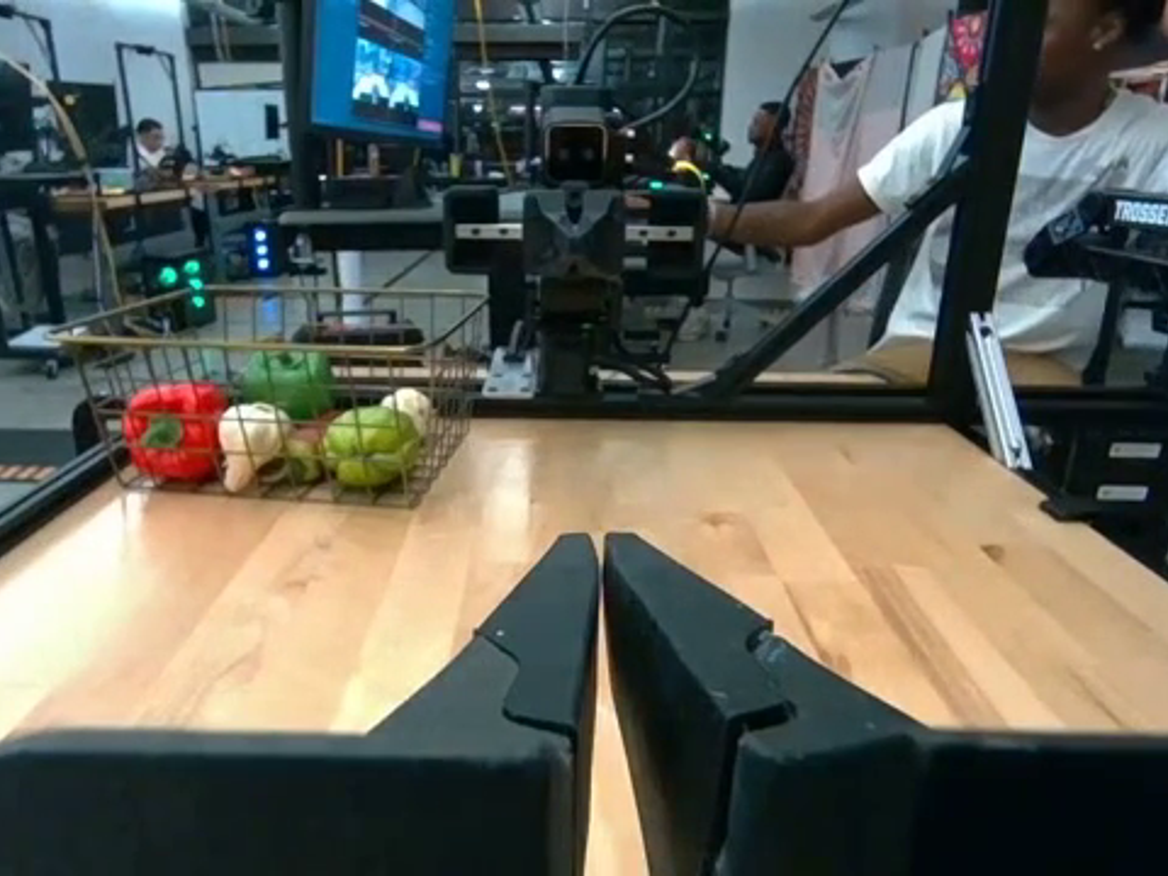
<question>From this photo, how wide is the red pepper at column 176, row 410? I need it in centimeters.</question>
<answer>I'd say 6.6 centimeters.</answer>
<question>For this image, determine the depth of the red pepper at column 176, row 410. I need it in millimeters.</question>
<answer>Depth: 591 millimeters.</answer>
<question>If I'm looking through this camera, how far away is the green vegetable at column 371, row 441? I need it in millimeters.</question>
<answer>That's 577 millimeters.</answer>
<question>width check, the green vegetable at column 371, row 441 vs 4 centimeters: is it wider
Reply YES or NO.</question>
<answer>YES.</answer>
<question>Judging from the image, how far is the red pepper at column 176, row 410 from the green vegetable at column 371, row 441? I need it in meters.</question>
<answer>Best guess: 0.152 meters.</answer>
